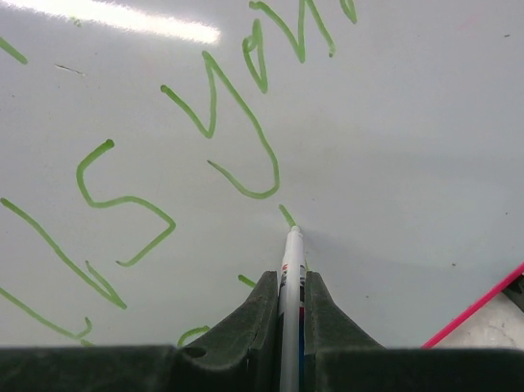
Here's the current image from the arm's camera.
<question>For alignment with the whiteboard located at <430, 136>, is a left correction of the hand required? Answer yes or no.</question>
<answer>No.</answer>
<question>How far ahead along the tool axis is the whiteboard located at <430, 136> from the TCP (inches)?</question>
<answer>3.4</answer>
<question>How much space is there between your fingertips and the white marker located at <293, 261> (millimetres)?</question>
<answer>10</answer>
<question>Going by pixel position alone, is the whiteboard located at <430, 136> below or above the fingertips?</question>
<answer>Above.</answer>
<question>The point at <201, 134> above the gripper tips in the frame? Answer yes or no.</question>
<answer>Yes.</answer>
